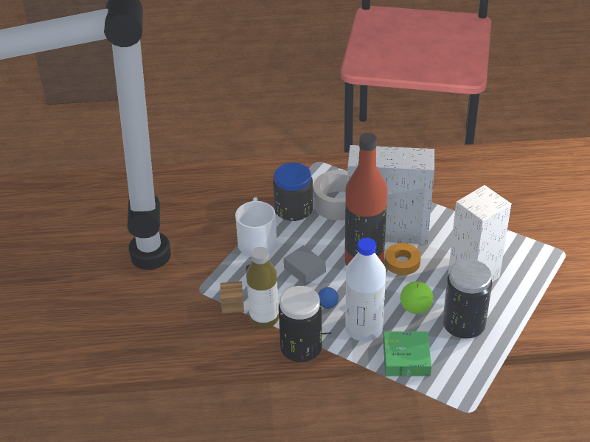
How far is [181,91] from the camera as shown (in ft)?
12.54

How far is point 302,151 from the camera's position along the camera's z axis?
11.627 ft

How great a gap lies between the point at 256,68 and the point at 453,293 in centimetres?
231.6

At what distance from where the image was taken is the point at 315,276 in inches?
76.35

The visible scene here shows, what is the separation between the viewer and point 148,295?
1.93 metres

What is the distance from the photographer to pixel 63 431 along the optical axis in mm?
2704

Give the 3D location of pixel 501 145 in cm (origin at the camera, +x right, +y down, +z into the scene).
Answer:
(45.2, -16.5, 222.9)

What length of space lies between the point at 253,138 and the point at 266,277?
1.87 m

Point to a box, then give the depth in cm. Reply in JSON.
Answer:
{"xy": [406, 353], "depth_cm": 176.9}

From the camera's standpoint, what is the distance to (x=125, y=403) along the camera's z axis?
2.77 meters

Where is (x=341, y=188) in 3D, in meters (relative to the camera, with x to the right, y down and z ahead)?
(0.096, -0.068, 2.122)

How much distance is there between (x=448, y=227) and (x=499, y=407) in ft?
2.87

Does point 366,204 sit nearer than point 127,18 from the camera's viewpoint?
No

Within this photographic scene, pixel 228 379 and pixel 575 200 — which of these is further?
pixel 575 200

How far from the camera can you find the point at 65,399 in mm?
2781

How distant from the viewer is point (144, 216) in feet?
6.18

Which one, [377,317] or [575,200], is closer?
[377,317]

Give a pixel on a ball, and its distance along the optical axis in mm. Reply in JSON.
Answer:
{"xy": [328, 297], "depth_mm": 1861}

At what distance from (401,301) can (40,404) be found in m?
1.32
